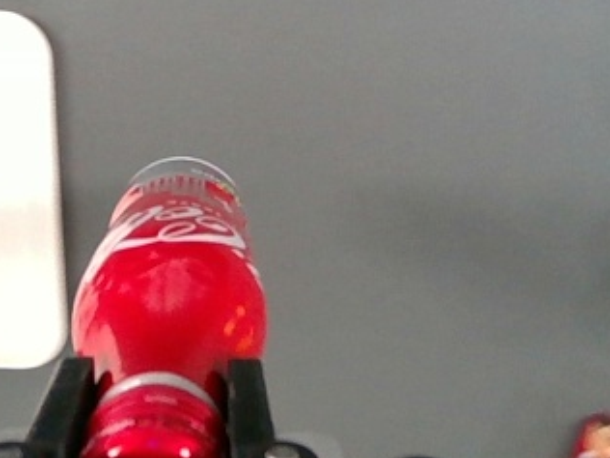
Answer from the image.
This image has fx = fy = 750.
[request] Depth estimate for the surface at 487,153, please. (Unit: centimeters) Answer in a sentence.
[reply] The surface at 487,153 sits 53.6 cm from the camera.
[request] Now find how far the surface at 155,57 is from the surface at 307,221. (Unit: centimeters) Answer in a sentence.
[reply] The 3D distance between the surface at 307,221 and the surface at 155,57 comes to 15.8 cm.
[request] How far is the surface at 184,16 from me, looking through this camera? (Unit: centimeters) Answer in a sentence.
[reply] From the viewpoint of this photo, the surface at 184,16 is 48.9 cm away.
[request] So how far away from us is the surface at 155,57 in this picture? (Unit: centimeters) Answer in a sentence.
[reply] The z-distance from the camera to the surface at 155,57 is 49.5 cm.
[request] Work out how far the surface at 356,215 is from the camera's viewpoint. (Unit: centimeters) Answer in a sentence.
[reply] The surface at 356,215 appears at a camera distance of 54.0 cm.
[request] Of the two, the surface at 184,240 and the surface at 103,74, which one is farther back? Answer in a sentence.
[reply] Checking the surface at 184,240 against the surface at 103,74, the farther from the camera turns out to be the surface at 103,74.
